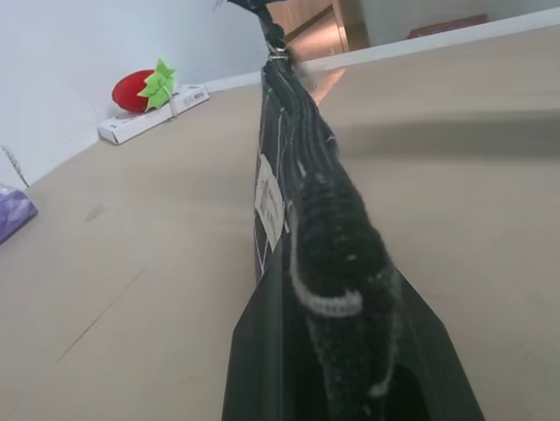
### Estimate how far point 22,173 lies from point 556,341 in the physical scene. Use centimetres. Digits only.
66.5

### Can you tell how far point 22,173 is from the camera in centimetres? Digits only.
59.6

### Depth check: which is nearer the camera, point 556,341 or point 228,399?
point 228,399

### Estimate the camera's range to point 309,338. Use centimetres. Digits only.
6.3

### From this vantage point, how far off is point 107,295 in centimetres? Digits only.
29.2

### Report the depth value at point 523,353. Use centimetres. Digits only.
15.5

### Along the viewing direction, how far away is point 298,147 in centimetres? Digits only.
8.9

